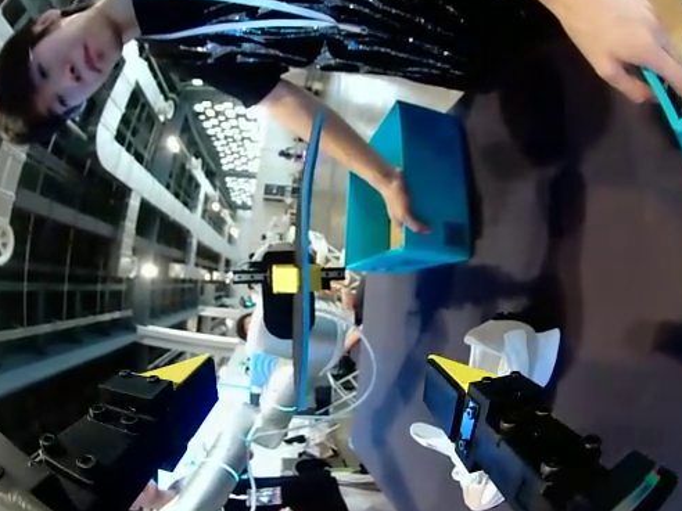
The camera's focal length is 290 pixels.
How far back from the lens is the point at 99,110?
121.2 in.
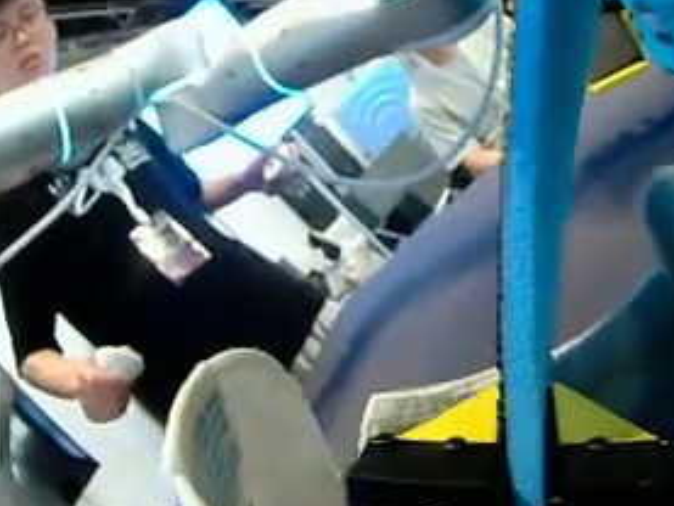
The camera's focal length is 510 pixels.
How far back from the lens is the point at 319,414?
24.3 in.
